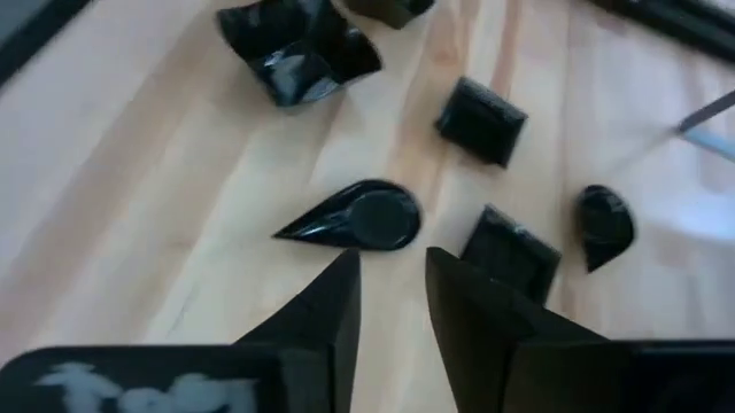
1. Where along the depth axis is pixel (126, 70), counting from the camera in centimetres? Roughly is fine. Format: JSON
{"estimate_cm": 25}
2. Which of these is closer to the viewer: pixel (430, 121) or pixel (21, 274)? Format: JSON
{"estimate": "pixel (21, 274)"}
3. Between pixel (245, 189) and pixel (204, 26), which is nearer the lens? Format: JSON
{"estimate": "pixel (245, 189)"}
